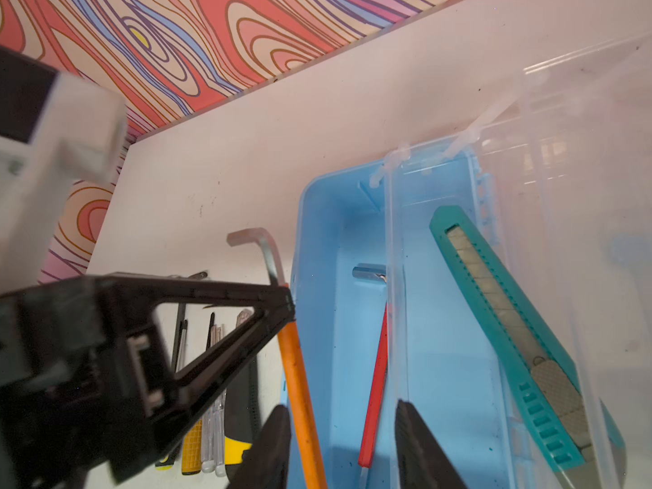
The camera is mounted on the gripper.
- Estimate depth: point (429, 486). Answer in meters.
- About 0.061 meters
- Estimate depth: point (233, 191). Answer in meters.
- About 0.468 meters
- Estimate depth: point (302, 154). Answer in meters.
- About 0.420 meters
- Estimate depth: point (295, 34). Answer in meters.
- About 0.480 meters
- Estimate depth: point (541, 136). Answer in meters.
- About 0.270 meters
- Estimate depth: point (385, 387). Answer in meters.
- About 0.262 meters
